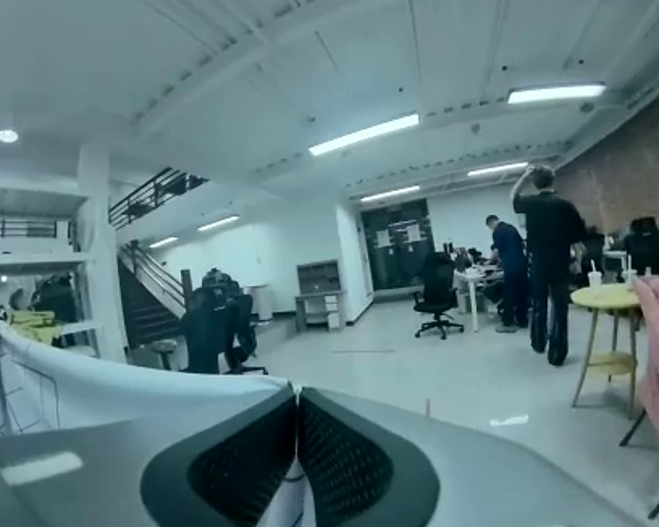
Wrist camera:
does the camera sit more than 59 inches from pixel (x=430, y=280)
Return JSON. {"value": true}
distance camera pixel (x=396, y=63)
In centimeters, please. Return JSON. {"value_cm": 178.7}
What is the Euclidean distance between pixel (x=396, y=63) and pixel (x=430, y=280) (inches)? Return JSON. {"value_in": 103.5}
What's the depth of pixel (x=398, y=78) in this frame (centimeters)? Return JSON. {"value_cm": 198.0}
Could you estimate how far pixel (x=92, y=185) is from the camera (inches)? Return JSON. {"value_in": 54.3}
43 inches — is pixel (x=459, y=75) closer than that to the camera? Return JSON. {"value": false}
